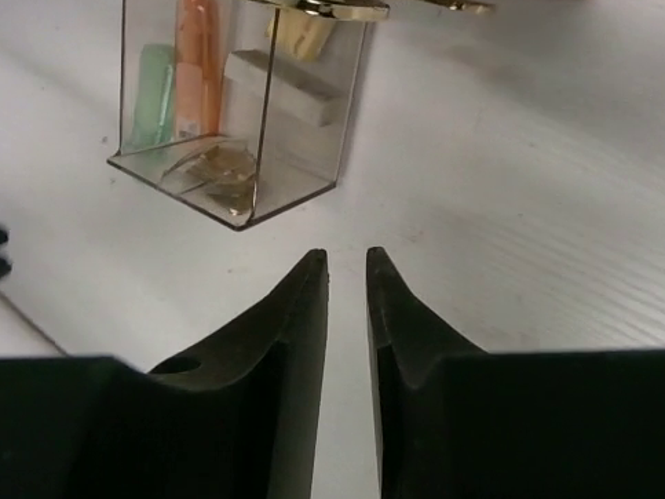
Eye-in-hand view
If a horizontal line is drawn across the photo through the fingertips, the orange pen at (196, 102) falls above it.
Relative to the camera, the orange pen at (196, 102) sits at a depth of 11.2 inches.
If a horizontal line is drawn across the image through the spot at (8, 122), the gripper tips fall below it.
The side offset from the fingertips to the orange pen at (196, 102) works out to 3.3 inches to the left.
